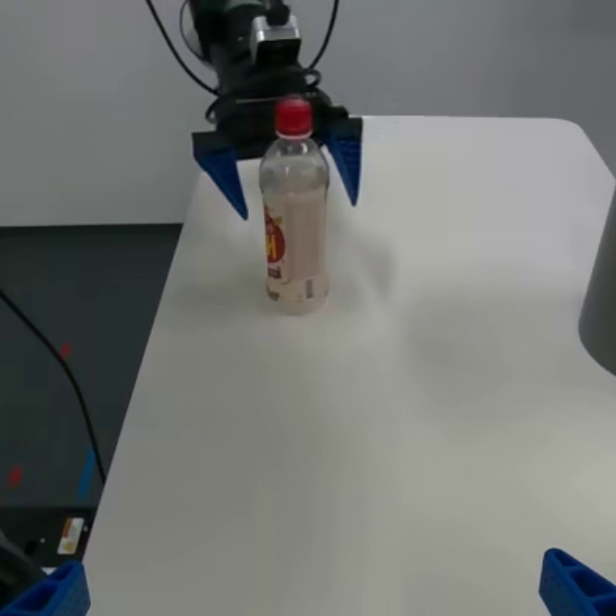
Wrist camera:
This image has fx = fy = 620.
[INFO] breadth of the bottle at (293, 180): 52 millimeters
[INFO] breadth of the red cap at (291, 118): 29 millimeters
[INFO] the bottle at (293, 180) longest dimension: 193 millimeters
